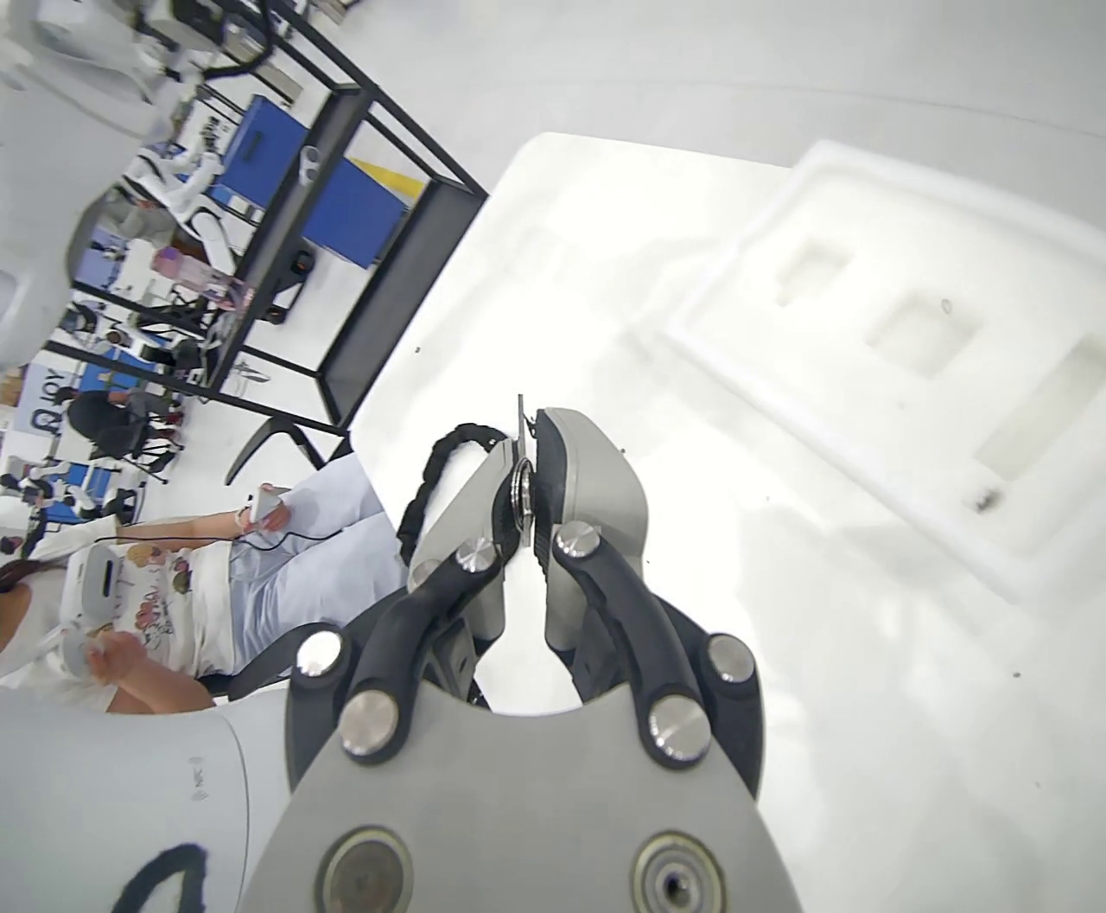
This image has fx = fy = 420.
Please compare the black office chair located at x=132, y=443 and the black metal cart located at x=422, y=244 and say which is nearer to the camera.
The black metal cart
